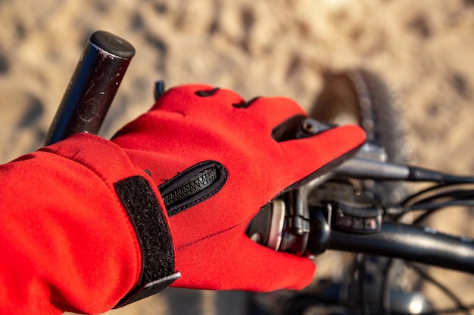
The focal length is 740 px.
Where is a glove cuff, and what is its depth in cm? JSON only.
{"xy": [132, 205], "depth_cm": 35.7}
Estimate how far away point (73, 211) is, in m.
0.340
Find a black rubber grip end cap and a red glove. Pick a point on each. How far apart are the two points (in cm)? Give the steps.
Black rubber grip end cap: pixel (113, 44), depth ~ 43.8 cm
Red glove: pixel (228, 180), depth ~ 40.6 cm
Offset across the image ~ 10.6 cm
Depth offset = 43.8 - 40.6 = 3.2 cm
Straight-line distance = sqrt(offset across the image**2 + depth offset**2) = sqrt(10.6**2 + 3.2**2) = 11.1 cm
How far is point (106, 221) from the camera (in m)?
0.347
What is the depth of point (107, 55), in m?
0.432
